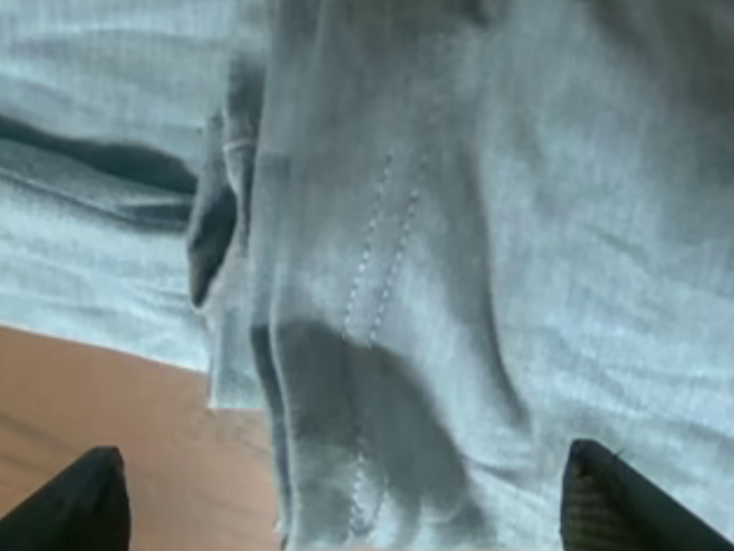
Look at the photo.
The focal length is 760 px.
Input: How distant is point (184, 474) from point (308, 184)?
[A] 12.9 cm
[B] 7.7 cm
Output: [A] 12.9 cm
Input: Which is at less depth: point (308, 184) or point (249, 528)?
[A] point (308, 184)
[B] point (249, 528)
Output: [A] point (308, 184)
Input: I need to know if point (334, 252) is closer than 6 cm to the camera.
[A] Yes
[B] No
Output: [B] No
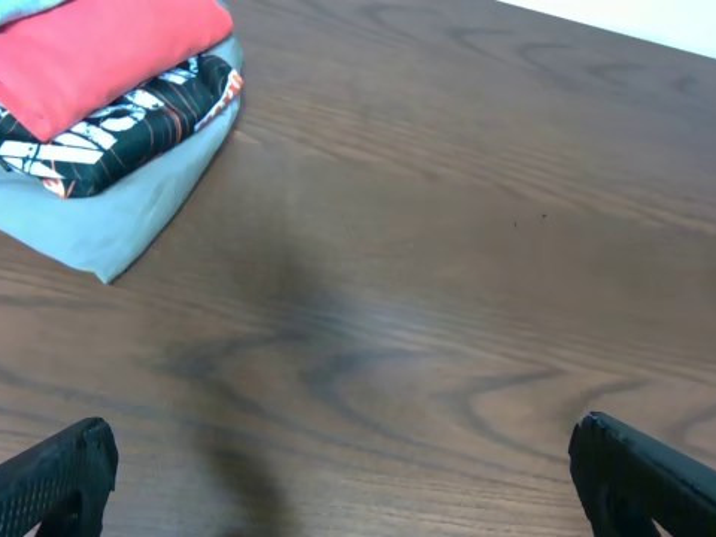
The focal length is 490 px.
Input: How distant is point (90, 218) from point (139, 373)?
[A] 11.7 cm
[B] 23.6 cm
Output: [A] 11.7 cm
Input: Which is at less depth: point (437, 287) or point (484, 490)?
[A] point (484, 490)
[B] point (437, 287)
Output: [A] point (484, 490)
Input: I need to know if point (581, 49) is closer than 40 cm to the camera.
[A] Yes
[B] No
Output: [B] No
